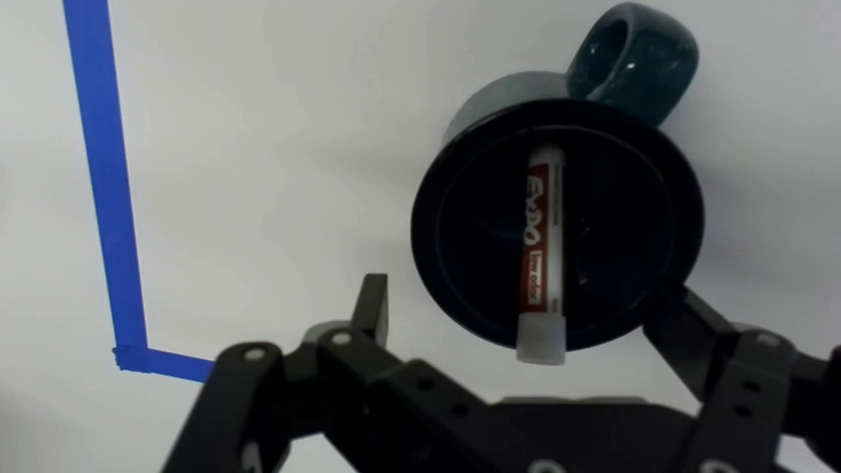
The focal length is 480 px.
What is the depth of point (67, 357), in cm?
35.9
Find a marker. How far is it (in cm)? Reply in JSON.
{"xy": [544, 243], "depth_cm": 18.8}
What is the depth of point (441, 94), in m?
0.244
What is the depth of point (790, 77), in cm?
22.5
